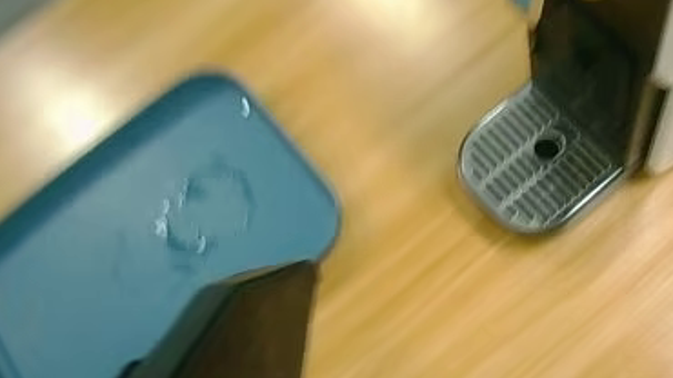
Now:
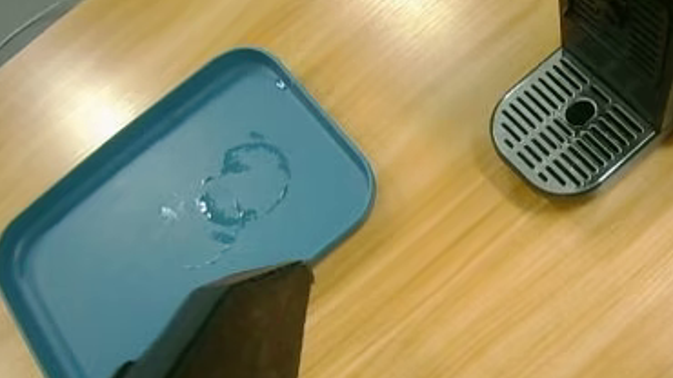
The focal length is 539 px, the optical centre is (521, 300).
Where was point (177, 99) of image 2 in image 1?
[138, 122]
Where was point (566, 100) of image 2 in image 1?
[536, 133]
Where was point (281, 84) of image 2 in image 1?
[245, 109]
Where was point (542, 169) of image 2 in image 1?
[511, 203]
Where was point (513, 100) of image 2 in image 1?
[484, 132]
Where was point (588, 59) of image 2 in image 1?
[556, 92]
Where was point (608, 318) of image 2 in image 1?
[574, 353]
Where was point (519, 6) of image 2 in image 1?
[489, 35]
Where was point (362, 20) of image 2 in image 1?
[331, 45]
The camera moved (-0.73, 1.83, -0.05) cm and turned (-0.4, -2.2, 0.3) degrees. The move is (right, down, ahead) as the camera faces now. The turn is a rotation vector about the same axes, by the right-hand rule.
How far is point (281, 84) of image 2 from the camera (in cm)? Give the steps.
Same point in image 1: (245, 109)
Lens distortion: small
With the camera's turn undone = (245, 109) rotated by (0.4, 2.2, -0.3) degrees = (269, 110)
Parallax in y = 110 − 84 = 26 px
Pixels from centre = 110 − 300 = -190 px
Depth = (focal length × move down − pixels from centre × move ahead) / parallax = (539 × 1.83 − (-190) × (-0.05)) / 26 = (986.37 − 9.5) / 26 = 976.87 / 26 = 37.6 cm
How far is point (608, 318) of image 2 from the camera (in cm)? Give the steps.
Same point in image 1: (574, 353)
Lens distortion: small
With the camera's turn undone = (574, 353) rotated by (0.4, 2.2, -0.3) degrees = (595, 349)
Parallax in y = 349 − 318 = 31 px
Pixels from centre = 349 − 300 = 49 px
Depth = (focal length × move down − pixels from centre × move ahead) / parallax = (539 × 1.83 − 49 × (-0.05)) / 31 = (986.37 − (-2.45)) / 31 = 988.82 / 31 = 31.9 cm
